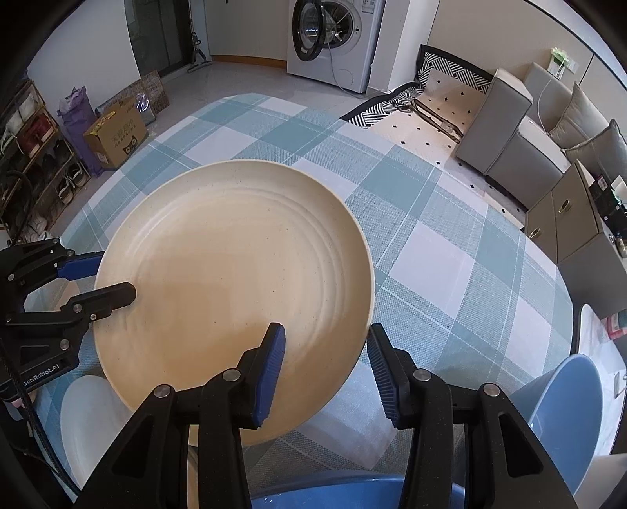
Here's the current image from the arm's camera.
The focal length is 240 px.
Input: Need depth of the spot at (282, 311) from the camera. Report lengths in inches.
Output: 5.9 in.
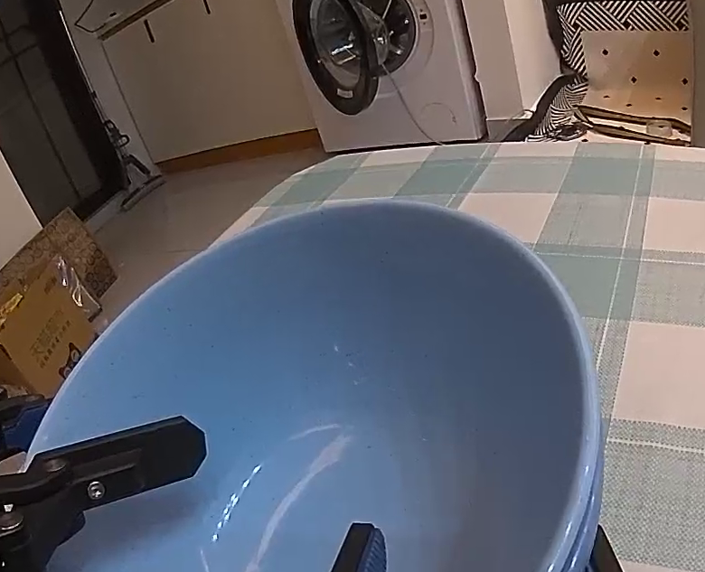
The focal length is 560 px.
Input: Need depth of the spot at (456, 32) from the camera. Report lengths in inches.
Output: 60.4 in.
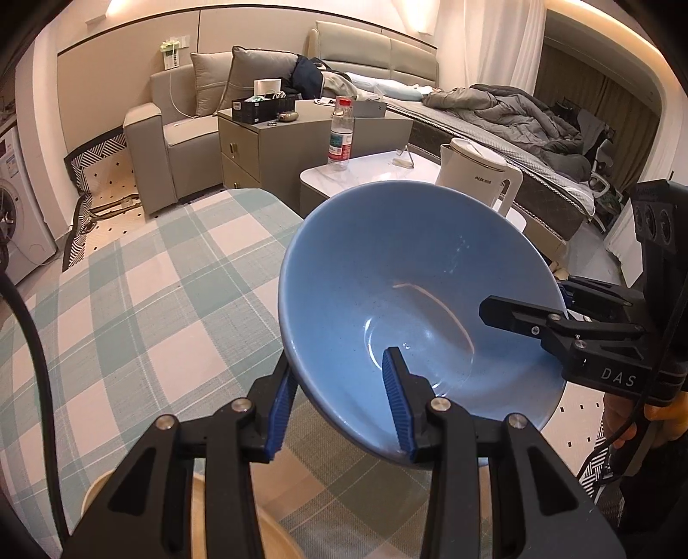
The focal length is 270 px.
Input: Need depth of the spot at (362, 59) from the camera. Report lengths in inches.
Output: 67.5 in.
